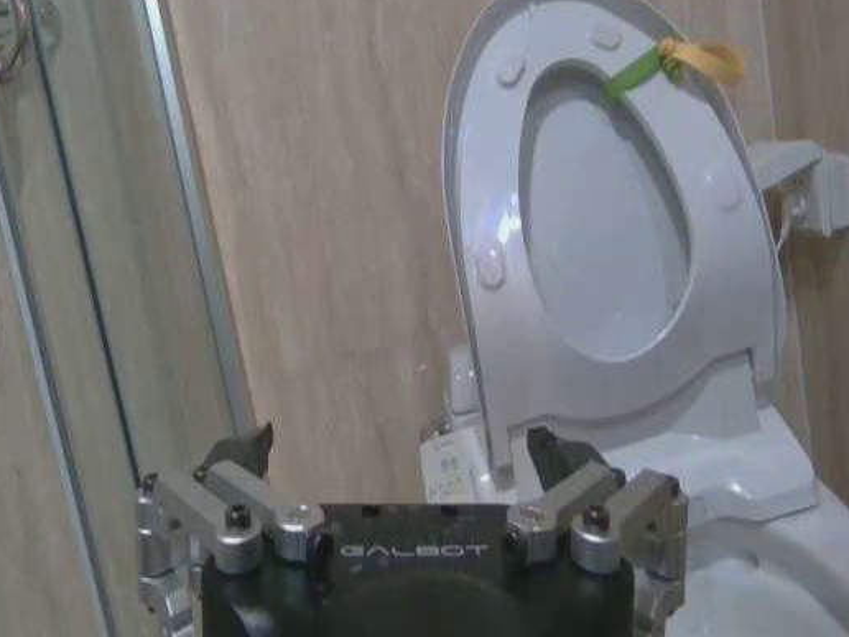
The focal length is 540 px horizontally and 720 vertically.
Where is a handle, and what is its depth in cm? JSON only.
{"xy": [7, 66], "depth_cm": 58.5}
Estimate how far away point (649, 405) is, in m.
0.635
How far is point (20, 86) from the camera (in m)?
0.590
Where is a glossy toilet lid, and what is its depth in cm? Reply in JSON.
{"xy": [617, 272], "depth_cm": 71.7}
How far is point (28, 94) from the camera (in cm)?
59.2
